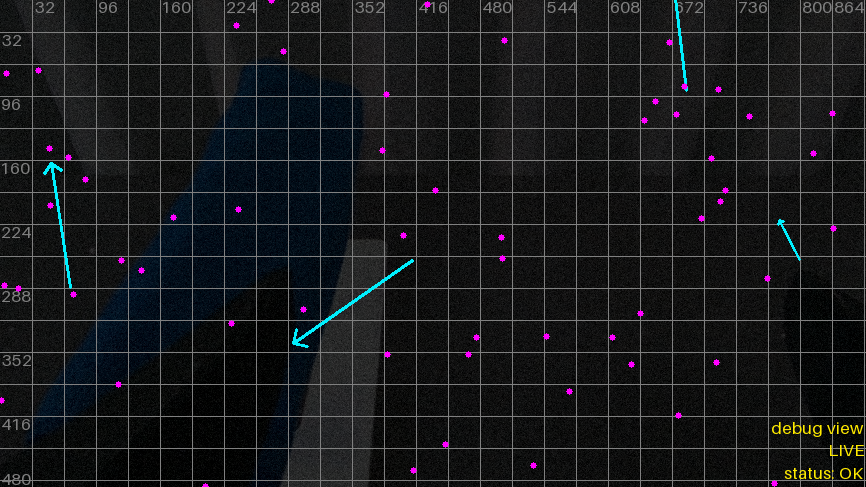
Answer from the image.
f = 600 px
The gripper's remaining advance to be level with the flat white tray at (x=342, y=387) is 207 mm.
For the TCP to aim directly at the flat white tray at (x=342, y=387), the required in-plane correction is 104 mm to the left and 270 mm down.
